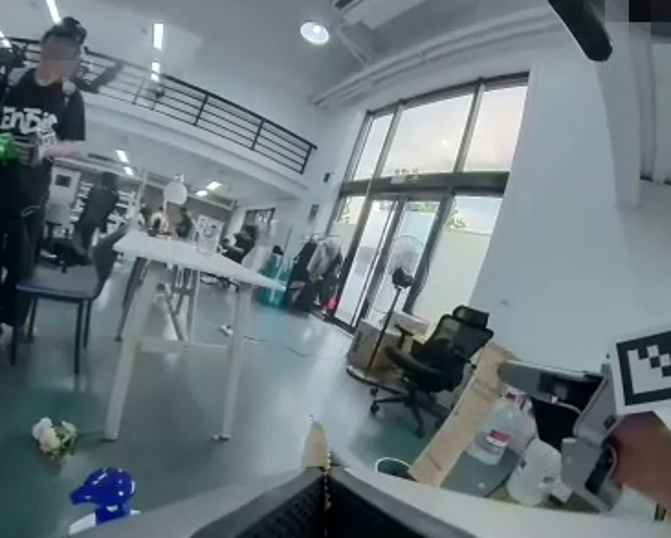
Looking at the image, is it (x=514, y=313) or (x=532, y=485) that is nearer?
(x=532, y=485)

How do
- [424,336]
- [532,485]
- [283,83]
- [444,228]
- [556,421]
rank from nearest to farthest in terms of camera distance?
[556,421] < [532,485] < [424,336] < [444,228] < [283,83]

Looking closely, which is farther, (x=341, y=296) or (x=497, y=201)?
(x=341, y=296)

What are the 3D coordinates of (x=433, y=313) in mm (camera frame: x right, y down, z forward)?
(1227, 519, 3347)

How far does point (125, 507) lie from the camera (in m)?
0.125

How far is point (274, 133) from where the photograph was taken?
5.743 metres

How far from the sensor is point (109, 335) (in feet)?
4.857

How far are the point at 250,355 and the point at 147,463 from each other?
55.30 inches

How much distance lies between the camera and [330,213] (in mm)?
5441

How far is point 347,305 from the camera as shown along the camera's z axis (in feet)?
14.892

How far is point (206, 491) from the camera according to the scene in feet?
2.238

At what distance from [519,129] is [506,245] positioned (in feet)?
4.673

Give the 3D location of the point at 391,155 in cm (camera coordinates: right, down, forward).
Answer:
(96.9, -199.7, 482.9)

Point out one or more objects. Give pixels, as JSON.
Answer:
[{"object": "person", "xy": [17, 179]}]

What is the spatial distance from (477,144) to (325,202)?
2.821m

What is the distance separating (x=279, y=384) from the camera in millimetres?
1757

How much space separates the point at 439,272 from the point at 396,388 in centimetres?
168.6

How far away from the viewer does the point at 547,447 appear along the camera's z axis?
49.90 inches
